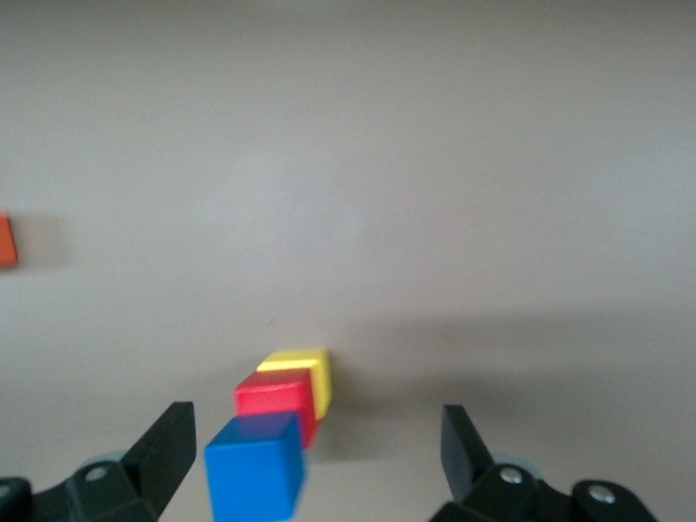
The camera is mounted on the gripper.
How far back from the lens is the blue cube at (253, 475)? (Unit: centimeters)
It's 24.4 centimeters away.
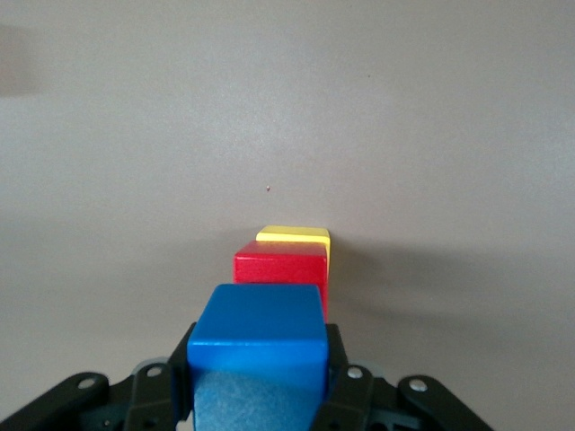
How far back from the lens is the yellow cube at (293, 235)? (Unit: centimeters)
It's 23.4 centimeters away.
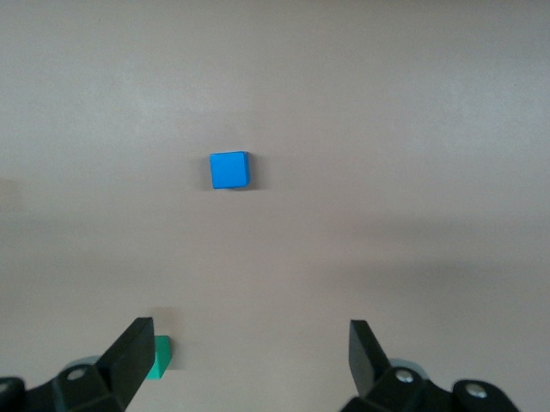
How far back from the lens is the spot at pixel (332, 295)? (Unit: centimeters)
It's 55.3 centimeters away.
